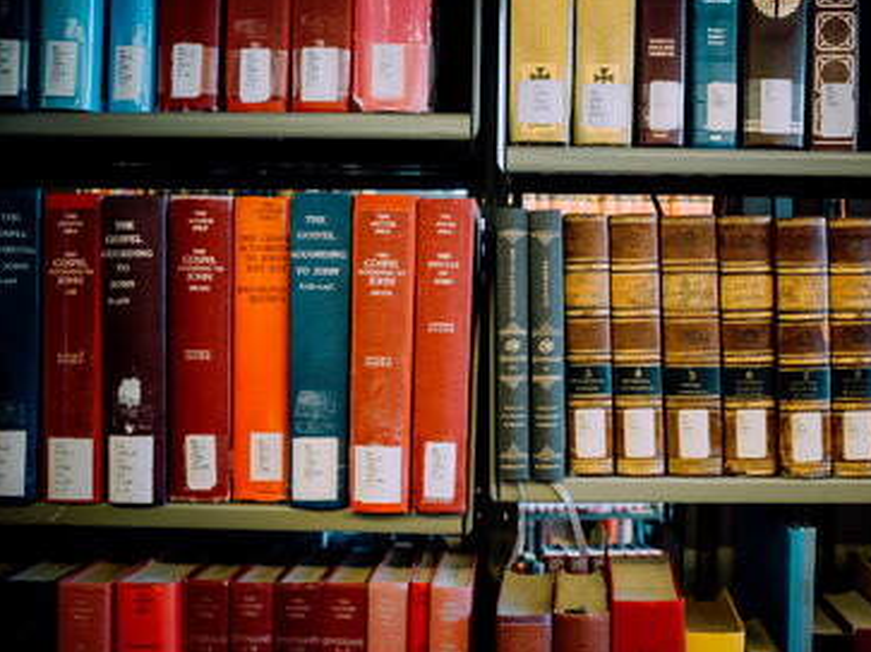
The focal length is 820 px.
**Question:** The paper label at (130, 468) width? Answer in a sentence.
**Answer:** It's about 3.3 cm across.

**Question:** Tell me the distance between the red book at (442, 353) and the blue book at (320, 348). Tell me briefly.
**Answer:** 9.4 cm

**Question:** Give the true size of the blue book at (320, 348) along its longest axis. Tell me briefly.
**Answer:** Roughly 24.0 cm.

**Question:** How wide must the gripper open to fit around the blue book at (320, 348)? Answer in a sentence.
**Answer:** I'd say 4.4 cm.

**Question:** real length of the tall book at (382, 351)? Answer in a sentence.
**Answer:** I'd guess 24.2 cm.

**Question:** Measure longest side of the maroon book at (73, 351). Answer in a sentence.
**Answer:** It's about 23.7 cm long.

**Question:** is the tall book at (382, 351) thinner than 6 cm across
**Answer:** Yes

